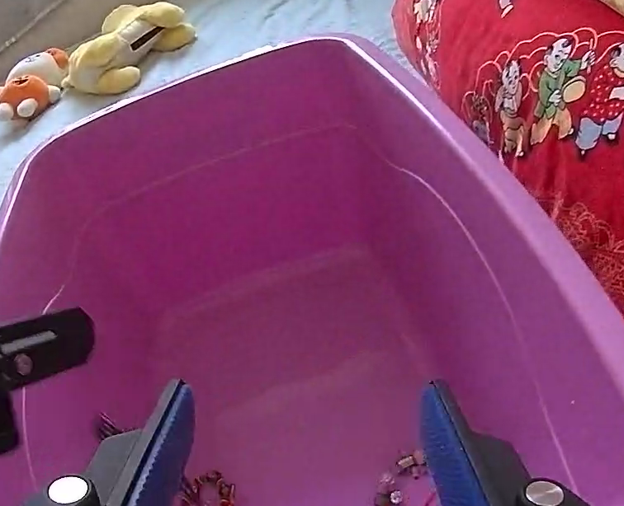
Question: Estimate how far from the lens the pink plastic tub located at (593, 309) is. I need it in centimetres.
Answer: It's roughly 14.5cm from the lens.

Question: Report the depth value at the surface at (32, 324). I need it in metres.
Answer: It's roughly 0.128m from the lens.

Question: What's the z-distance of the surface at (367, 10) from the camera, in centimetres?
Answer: 80.5cm from the camera.

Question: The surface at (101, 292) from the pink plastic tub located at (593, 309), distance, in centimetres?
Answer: roughly 32.0cm

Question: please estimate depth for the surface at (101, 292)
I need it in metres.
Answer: Depth: 0.351m.

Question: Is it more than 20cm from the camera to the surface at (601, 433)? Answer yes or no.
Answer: no

